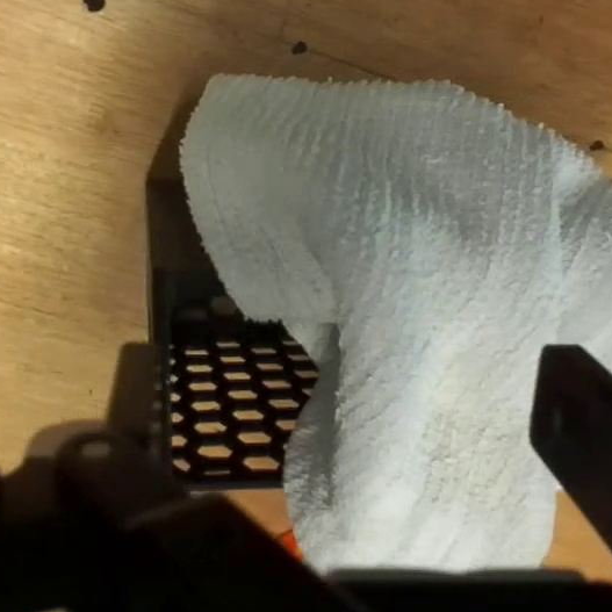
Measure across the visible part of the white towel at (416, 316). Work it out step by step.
True size ≈ 14.4 cm
Opposite edges: (294, 527), (529, 123)
Apparent size = √((529 − 294)² + (527 − 123)²) = 467 px
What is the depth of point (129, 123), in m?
0.375
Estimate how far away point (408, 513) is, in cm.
25.3
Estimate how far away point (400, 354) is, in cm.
23.8
